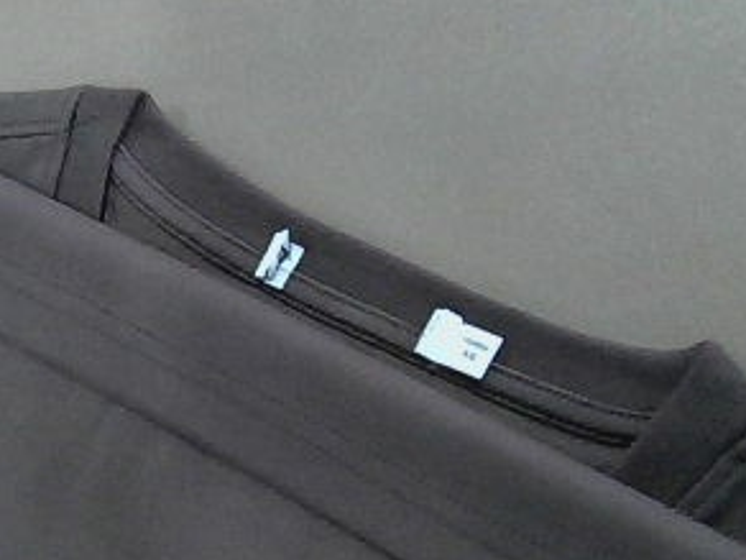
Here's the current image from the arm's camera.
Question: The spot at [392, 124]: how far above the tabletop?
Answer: Its height is 0.000 m.

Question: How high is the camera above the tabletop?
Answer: It's 0.299 m up.

